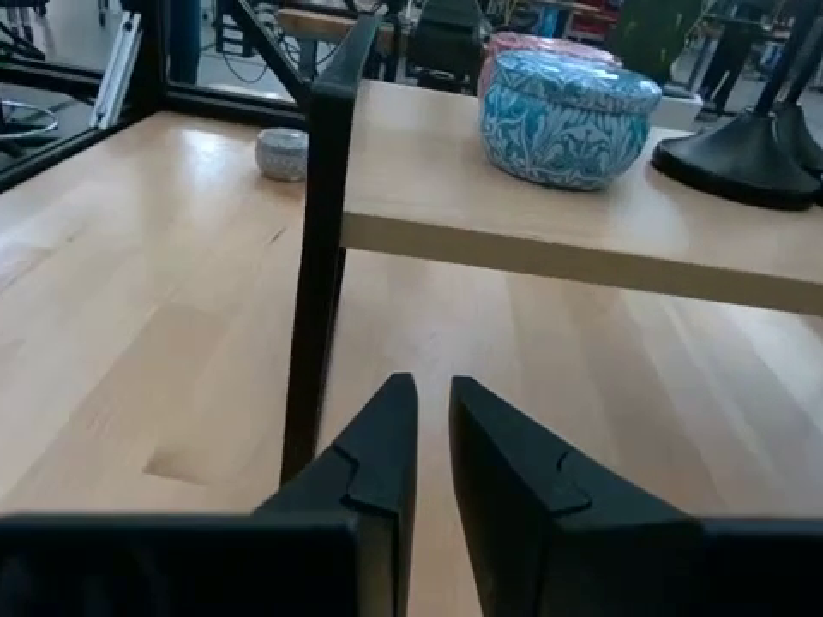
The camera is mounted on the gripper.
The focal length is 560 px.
Can the hand, opened 5 inches, get around the blue patterned tin at (564, 122)? Answer yes or no.
Answer: Yes
Tell me the distance between the camera and the blue patterned tin at (564, 122). Report lengths in inches.
Answer: 7.3 inches
